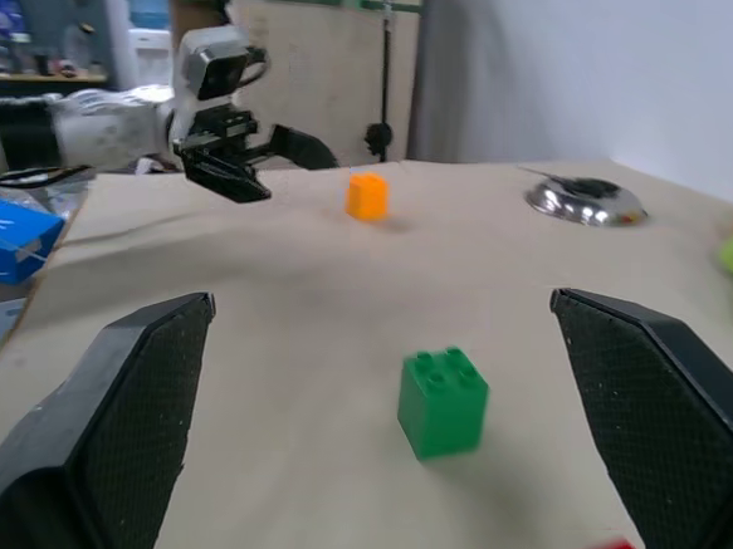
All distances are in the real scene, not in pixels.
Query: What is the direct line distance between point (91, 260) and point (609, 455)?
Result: 42.0 cm
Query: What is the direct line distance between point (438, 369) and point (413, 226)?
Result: 29.4 cm
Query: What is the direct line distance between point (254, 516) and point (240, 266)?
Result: 23.8 cm
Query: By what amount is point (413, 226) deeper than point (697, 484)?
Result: 45.2 cm
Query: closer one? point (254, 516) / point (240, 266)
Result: point (254, 516)
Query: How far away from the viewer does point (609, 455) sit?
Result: 8.3 cm
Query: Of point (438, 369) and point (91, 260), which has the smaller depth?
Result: point (438, 369)
